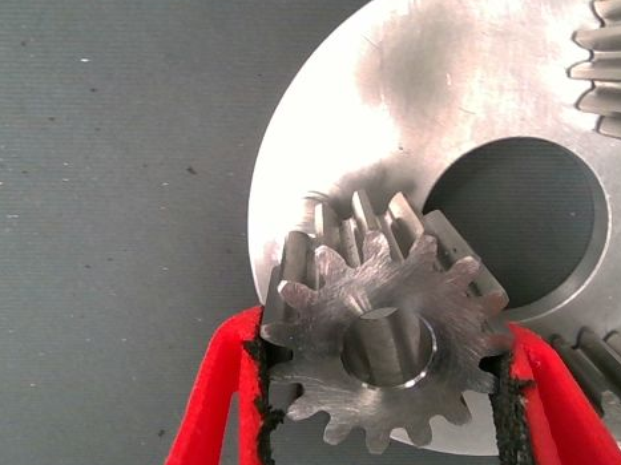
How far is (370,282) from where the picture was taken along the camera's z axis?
0.268 feet

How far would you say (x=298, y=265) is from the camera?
88mm

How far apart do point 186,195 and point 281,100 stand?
0.120 feet

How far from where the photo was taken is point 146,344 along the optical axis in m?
0.149

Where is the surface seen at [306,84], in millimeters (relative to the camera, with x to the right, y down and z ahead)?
(-1, -34, 117)

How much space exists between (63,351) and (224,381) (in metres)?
0.090

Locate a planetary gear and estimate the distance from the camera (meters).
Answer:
(380, 340), 0.091 meters

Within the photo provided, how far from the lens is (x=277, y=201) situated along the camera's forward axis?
0.126 metres

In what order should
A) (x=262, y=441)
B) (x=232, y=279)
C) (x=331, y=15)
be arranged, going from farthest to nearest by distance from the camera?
1. (x=232, y=279)
2. (x=331, y=15)
3. (x=262, y=441)

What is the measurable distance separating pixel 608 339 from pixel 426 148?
71mm

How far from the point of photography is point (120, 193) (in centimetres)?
13.5

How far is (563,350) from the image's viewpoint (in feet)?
0.437

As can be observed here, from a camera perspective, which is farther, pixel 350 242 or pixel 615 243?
pixel 615 243

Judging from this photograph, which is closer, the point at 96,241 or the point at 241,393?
the point at 241,393

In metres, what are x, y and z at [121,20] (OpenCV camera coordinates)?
(-0.045, -0.051, 0.122)

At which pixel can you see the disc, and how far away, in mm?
[451,56], 115 mm

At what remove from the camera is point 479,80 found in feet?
0.382

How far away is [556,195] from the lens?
0.133 meters
